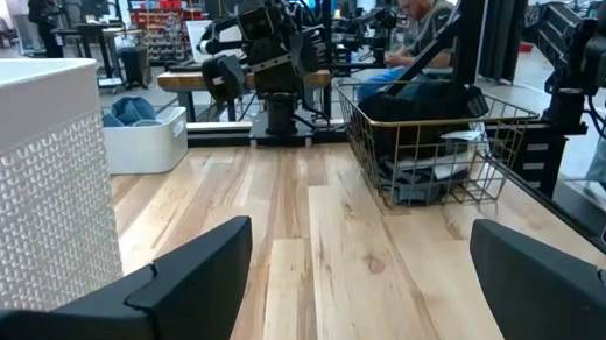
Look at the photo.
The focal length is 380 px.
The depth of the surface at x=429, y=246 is 16.4 in.
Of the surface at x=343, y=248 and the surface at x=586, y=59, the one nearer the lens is the surface at x=343, y=248.
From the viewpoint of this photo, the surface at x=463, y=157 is 20.9 in away.
